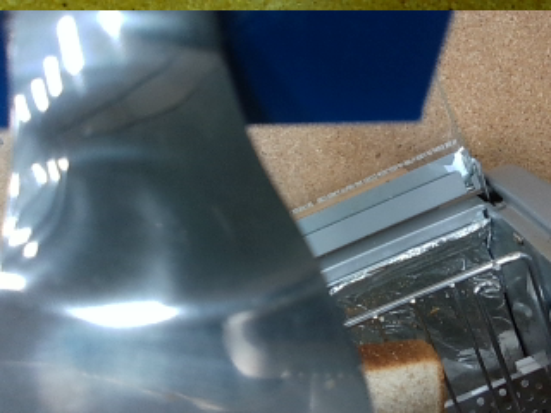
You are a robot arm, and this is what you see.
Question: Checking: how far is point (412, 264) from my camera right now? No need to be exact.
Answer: Approx. 29 cm.

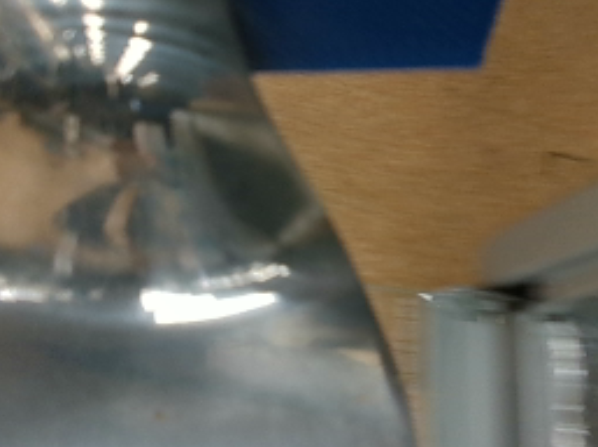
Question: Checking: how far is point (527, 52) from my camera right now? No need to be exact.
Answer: Approx. 34 cm.

